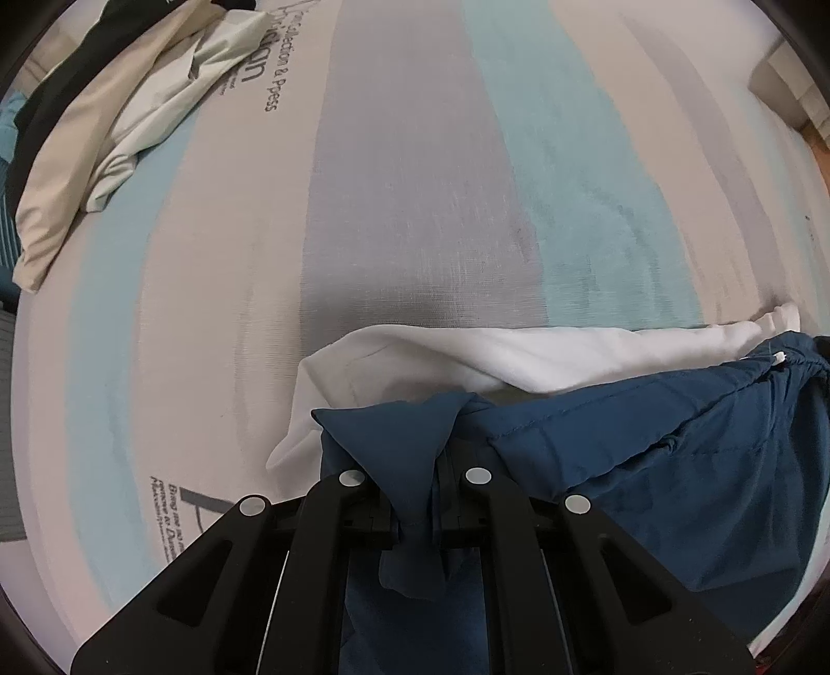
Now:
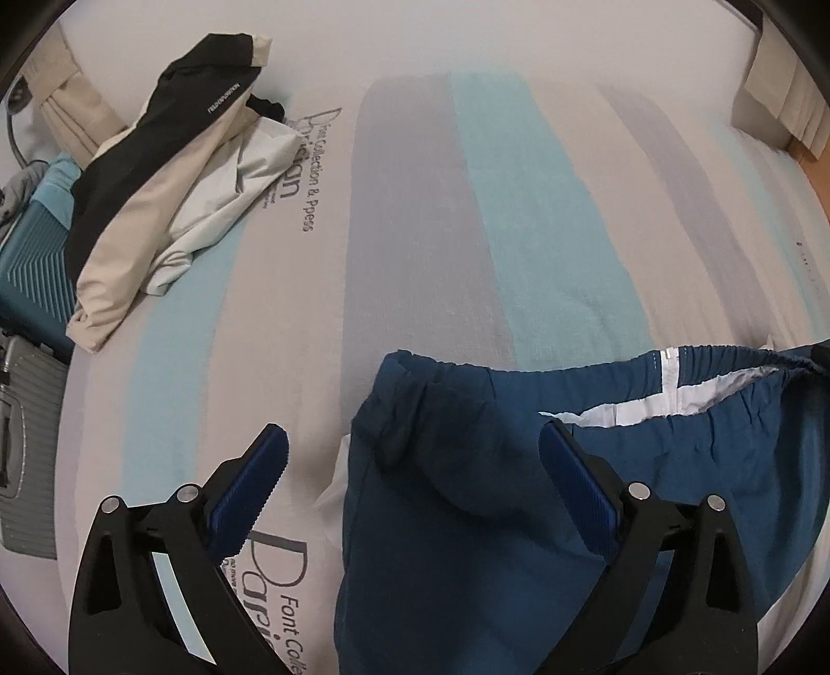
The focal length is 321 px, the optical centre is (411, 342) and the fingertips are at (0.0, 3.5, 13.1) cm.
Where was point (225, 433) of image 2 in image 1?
[161, 357]
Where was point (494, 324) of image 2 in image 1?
[512, 217]
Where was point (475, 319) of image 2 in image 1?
[488, 210]
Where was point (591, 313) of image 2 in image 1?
[624, 222]
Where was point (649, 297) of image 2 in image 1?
[680, 220]
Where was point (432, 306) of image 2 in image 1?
[433, 188]
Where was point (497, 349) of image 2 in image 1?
[518, 245]
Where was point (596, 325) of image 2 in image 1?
[631, 237]
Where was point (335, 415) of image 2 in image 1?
[294, 328]
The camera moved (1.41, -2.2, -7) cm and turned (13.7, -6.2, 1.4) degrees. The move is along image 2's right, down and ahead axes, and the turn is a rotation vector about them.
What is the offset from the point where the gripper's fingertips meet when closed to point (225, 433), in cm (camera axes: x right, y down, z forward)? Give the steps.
Same point in image 1: (161, 357)
Lens distortion: too large to triangulate
Depth ~ 25.5 cm
Right of the camera ~ -17.5 cm
Down from the camera ~ 8.5 cm
Offset = (right, down, depth) - fingertips = (-17.5, 8.5, 25.5) - (0.0, 3.5, 13.1) = (-17.5, 5.0, 12.4) cm
Would closing now pinch that exact spot? no
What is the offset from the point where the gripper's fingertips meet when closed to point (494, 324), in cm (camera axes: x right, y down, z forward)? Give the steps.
Same point in image 1: (512, 217)
Lens distortion: too large to triangulate
Depth ~ 26.3 cm
Right of the camera ~ 7.0 cm
Down from the camera ~ -1.5 cm
Offset = (right, down, depth) - fingertips = (7.0, -1.5, 26.3) - (0.0, 3.5, 13.1) = (7.0, -5.0, 13.2) cm
Would closing now pinch that exact spot? no
